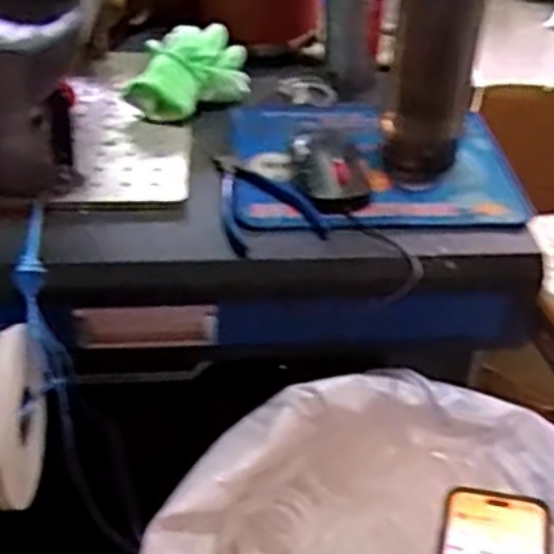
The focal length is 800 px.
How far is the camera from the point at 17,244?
61.0cm

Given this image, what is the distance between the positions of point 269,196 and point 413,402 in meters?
0.212

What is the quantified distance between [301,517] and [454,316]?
21.6cm

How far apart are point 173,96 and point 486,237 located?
32.0 centimetres

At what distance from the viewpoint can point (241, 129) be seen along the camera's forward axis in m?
0.767

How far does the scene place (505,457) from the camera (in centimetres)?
65.8

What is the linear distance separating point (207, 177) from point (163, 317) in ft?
0.432

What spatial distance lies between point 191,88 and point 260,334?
26.4cm

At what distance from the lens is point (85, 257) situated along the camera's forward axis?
0.620 meters

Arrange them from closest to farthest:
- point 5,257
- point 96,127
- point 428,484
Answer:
1. point 5,257
2. point 428,484
3. point 96,127

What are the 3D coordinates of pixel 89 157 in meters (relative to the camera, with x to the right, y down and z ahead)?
(-0.164, -0.106, 0.719)

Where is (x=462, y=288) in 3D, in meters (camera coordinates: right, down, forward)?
(0.150, 0.009, 0.641)

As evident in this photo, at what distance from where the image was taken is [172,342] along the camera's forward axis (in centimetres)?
65.7

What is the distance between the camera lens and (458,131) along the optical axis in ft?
2.476

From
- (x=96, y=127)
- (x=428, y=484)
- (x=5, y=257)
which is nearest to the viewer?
(x=5, y=257)

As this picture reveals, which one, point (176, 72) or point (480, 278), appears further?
point (176, 72)

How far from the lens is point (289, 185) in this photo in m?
0.694

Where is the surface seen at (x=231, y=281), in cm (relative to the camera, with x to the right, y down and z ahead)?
(-3.5, 0.3, 63.3)

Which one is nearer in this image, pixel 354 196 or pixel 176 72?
pixel 354 196

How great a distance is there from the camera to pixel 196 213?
2.143 feet

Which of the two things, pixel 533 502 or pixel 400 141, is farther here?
pixel 400 141

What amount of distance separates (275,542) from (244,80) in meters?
0.436

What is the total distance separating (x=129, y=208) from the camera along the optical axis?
2.201 feet
